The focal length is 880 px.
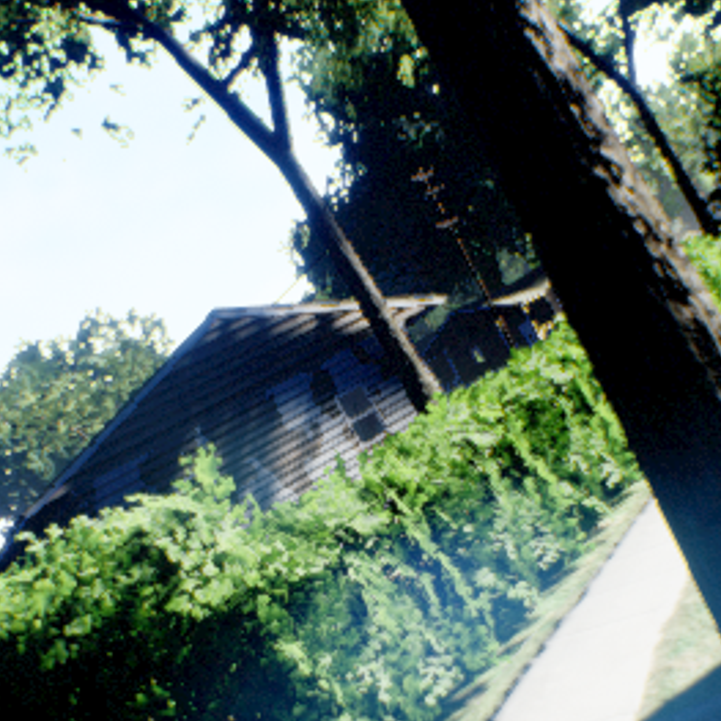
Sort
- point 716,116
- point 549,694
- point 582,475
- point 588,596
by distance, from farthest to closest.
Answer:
point 716,116 > point 582,475 > point 588,596 > point 549,694

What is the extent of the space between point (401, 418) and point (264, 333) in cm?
434

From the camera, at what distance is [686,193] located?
114 ft

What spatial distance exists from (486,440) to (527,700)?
3229mm

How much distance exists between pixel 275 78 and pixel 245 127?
1.28m

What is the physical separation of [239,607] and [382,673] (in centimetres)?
118

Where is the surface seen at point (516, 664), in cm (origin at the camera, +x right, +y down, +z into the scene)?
(136, 266, 727)

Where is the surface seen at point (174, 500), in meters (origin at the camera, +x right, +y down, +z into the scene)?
(-1.52, 1.18, 7.02)

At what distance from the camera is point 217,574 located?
6.28m

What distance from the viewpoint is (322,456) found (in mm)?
22548

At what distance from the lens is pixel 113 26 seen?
22.4 meters

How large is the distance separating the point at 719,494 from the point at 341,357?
62.5 feet

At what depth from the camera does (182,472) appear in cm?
2076

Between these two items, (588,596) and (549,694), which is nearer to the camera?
(549,694)

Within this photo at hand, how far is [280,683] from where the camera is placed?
6435 mm

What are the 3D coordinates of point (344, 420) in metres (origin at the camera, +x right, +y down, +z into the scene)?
(-0.45, 1.76, 23.17)

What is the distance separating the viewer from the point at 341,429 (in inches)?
908

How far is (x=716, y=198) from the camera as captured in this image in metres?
15.2

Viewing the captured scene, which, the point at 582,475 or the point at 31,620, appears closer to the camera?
the point at 31,620

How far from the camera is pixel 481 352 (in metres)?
76.8

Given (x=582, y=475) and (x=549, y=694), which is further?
(x=582, y=475)

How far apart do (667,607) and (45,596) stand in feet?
15.8

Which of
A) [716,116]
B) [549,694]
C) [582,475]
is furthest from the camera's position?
[716,116]
